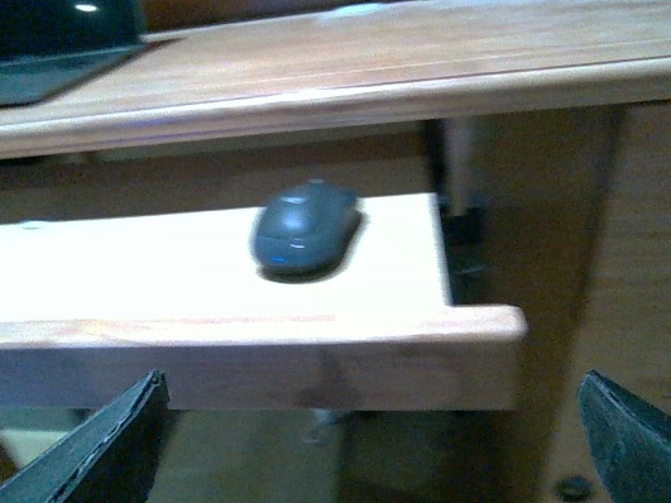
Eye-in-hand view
Prompt: By how much, and which way, is the mouse off to the side of the gripper?
A. right 2 centimeters B. left 2 centimeters
Response: B

Prompt: How far ahead of the fingertips, in the direction they point, is the mouse?
A. 32 centimeters B. 19 centimeters
Response: B

